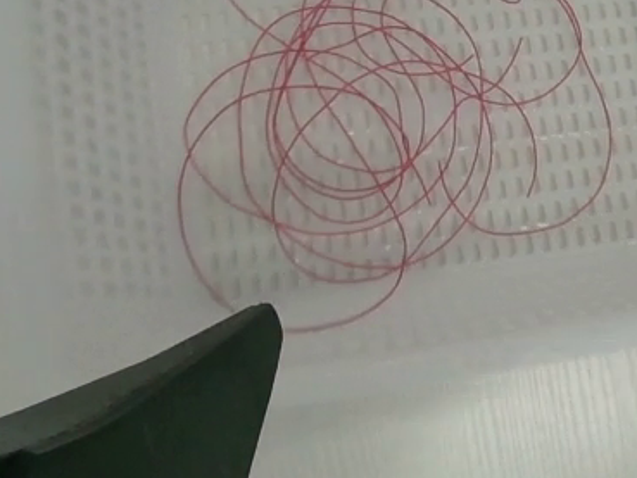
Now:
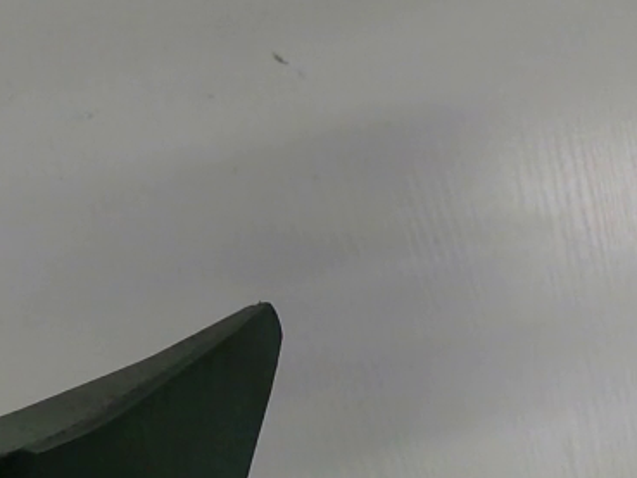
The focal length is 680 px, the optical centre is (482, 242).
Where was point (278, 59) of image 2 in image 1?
out of view
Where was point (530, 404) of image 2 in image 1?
out of view
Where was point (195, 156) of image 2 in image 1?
out of view
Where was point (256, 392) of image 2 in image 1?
on the gripper
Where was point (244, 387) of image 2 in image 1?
on the gripper
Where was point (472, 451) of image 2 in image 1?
out of view
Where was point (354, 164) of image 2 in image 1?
out of view
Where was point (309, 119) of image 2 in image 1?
out of view
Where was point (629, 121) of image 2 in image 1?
out of view
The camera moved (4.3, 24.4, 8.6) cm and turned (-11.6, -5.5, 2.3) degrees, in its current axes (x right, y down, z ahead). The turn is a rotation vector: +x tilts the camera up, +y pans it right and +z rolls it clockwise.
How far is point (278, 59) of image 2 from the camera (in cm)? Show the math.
In image 1: out of view, so can't triangulate
Depth: about 28.6 cm
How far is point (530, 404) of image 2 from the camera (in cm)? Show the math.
In image 1: out of view, so can't triangulate
Depth: about 29.8 cm
